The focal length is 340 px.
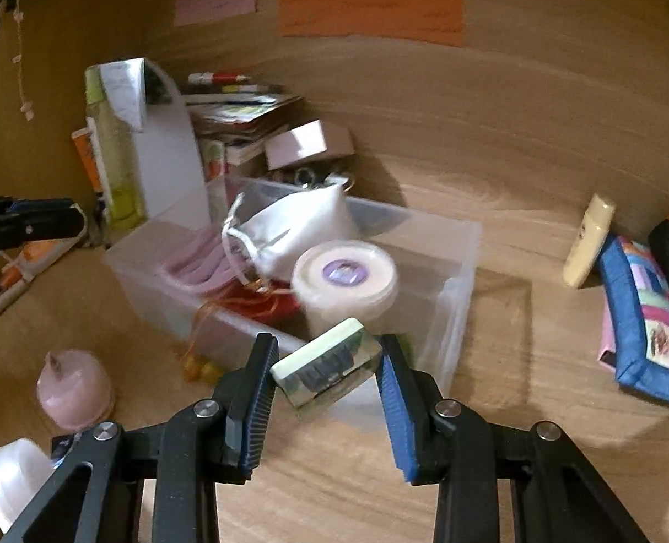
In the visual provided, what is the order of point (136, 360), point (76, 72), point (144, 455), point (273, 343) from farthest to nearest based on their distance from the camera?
1. point (76, 72)
2. point (136, 360)
3. point (273, 343)
4. point (144, 455)

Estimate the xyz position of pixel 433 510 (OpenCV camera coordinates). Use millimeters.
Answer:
(59, 140, 158)

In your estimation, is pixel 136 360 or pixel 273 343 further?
pixel 136 360

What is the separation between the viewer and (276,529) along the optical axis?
0.150 metres

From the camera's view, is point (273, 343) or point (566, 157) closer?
point (273, 343)

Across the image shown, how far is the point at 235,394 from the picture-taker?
0.272 ft

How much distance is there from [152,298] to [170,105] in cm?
20.2

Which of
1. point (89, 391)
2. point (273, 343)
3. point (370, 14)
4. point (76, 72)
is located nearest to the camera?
point (273, 343)

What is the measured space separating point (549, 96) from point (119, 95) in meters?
0.439

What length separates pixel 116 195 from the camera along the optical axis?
1.191 ft

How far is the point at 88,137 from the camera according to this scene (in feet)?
1.177

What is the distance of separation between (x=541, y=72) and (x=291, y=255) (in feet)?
0.963

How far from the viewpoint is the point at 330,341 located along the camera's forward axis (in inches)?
4.26

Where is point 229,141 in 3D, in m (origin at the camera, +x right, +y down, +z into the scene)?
(-0.111, -0.138, 0.332)

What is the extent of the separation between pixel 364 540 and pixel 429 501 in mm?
45

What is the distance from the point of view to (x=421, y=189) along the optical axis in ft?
1.228

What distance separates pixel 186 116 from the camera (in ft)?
0.936

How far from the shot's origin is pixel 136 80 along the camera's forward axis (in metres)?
0.229

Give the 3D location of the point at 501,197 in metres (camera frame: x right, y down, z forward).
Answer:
(0.185, -0.080, 0.337)

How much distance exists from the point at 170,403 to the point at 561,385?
11.78 inches

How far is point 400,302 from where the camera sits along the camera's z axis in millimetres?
296

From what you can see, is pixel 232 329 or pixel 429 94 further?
pixel 429 94

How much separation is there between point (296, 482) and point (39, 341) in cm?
28.1
